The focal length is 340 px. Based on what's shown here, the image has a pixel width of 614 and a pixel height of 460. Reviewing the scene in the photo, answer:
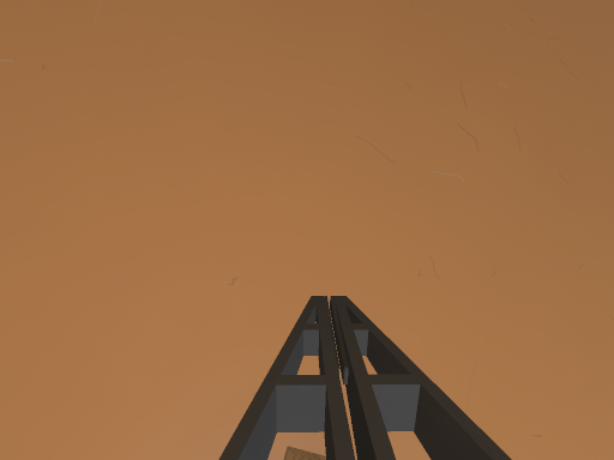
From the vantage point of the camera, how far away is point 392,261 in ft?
0.478

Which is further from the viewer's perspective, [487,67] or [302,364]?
[487,67]

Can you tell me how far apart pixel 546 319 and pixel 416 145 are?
10.4 cm

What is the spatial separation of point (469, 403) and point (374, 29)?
18.2 centimetres

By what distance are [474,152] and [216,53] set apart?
0.133m

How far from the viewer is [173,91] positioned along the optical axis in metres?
0.137

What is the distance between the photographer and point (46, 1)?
131 mm

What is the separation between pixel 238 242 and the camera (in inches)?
5.12

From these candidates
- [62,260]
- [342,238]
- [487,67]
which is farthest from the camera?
[487,67]

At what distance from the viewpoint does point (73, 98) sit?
12.6 cm

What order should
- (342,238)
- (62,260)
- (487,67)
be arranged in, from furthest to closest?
(487,67) > (342,238) > (62,260)

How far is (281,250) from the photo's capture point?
0.134 meters

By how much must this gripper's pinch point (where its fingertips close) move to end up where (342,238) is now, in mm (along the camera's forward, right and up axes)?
(36, 8, 19)

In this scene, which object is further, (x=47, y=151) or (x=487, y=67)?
(x=487, y=67)

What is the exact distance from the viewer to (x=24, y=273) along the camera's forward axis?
109 mm

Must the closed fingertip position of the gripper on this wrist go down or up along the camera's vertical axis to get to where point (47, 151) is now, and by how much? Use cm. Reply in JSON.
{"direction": "up", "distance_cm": 5.1}

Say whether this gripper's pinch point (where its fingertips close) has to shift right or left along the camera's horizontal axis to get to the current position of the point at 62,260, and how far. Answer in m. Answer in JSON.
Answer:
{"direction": "left", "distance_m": 0.089}

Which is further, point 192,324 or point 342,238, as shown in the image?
point 342,238

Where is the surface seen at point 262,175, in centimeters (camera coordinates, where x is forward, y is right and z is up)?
(13.9, -1.9, 2.3)

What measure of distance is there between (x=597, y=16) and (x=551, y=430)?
264 mm

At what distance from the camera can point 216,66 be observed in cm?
14.4

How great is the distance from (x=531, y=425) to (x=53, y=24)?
257 mm

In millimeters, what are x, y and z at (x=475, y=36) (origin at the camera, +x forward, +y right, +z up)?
(192, 96, 111)

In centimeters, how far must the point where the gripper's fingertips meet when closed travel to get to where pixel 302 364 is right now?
3.5

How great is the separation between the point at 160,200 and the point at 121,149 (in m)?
0.024

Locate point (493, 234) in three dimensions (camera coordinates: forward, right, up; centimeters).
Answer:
(16.3, 9.1, -0.2)

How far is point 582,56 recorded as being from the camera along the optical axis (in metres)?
0.214
